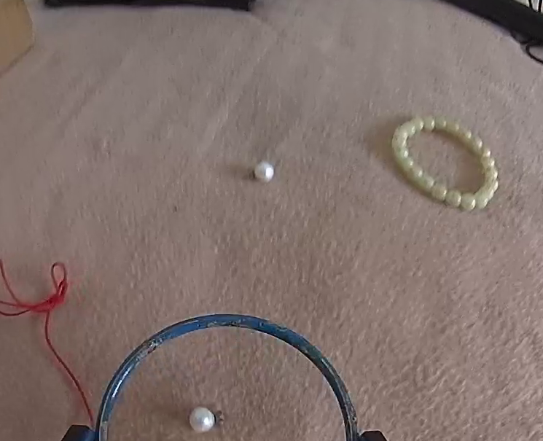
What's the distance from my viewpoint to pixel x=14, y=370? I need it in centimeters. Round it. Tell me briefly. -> Relative to the camera, pixel x=14, y=370 sits at a depth of 15 cm.
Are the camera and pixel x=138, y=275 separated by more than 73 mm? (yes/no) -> yes
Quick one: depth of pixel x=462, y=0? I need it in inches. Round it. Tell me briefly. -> From the viewpoint of this photo, pixel x=462, y=0 is 14 in away.
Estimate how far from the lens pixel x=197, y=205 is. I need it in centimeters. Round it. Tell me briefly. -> The z-distance from the camera to pixel x=197, y=205 is 20 cm.
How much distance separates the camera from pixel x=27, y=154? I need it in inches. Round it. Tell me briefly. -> The distance between the lens and pixel x=27, y=154 is 9 in.
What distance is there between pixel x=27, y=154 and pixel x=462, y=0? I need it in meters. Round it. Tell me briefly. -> The 3D distance between pixel x=27, y=154 and pixel x=462, y=0 comes to 0.39 m.
